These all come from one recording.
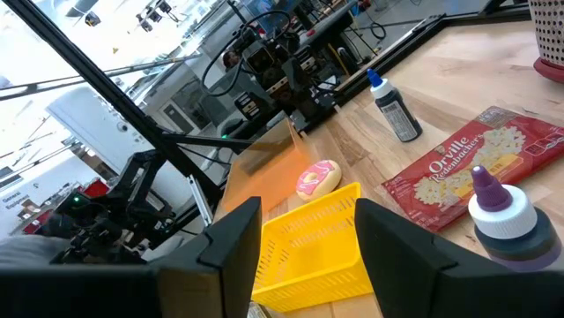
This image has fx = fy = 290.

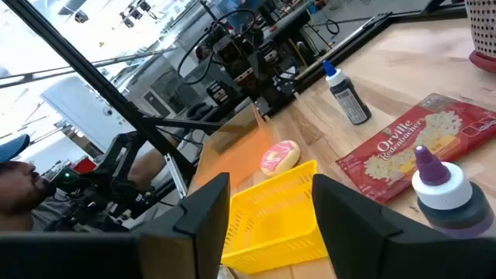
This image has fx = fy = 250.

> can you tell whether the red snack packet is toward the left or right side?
right
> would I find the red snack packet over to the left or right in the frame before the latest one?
right
